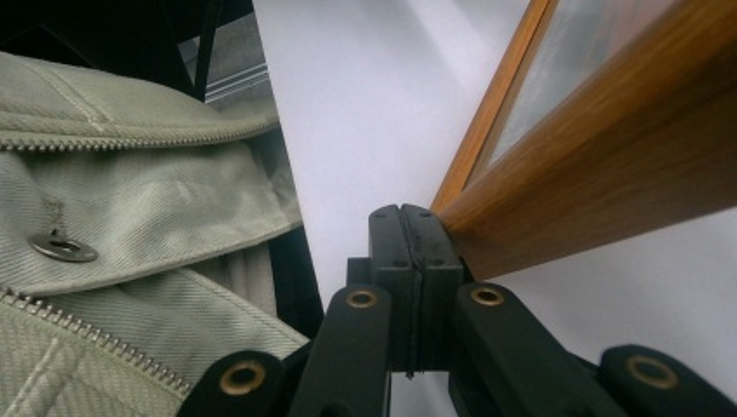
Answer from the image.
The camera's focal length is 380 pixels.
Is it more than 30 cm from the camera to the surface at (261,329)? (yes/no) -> no
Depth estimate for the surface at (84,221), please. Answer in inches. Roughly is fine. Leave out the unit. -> 5
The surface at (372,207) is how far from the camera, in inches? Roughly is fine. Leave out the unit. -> 6
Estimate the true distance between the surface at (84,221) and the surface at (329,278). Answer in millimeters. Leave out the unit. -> 84
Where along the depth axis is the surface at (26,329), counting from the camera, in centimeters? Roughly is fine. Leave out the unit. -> 9
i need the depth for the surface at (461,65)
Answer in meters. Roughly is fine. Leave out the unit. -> 0.17
